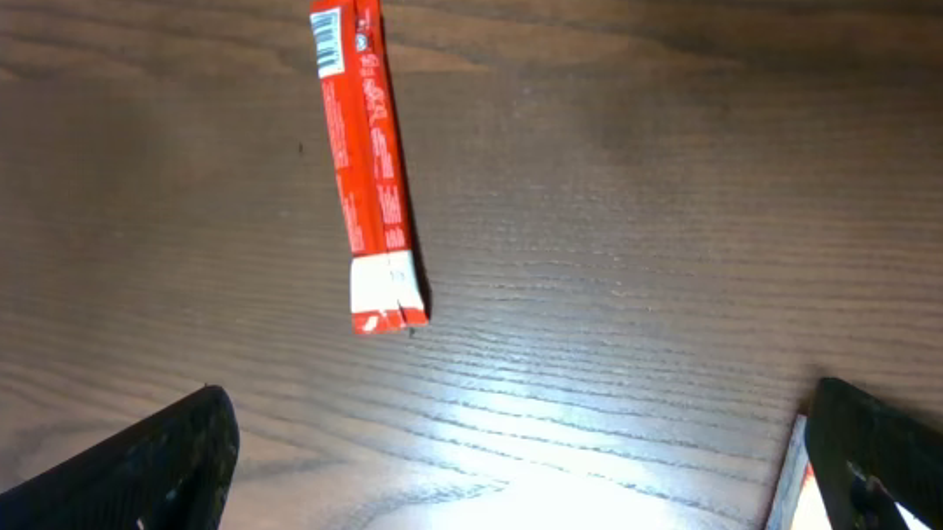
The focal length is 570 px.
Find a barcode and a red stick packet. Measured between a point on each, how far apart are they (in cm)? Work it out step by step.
Barcode: at (324, 20), depth ≈ 26.0 cm
Red stick packet: at (385, 299), depth ≈ 25.5 cm
Gap in the image plane ≈ 13.1 cm
Depth gap = 26.0 - 25.5 = 0.5 cm
Straight-line distance = sqrt(gap in the image plane^2 + depth gap^2) = sqrt(13.1^2 + 0.5^2) = 13.1 cm
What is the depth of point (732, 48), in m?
0.221
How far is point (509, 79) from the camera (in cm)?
24.3
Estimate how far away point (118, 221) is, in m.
0.295
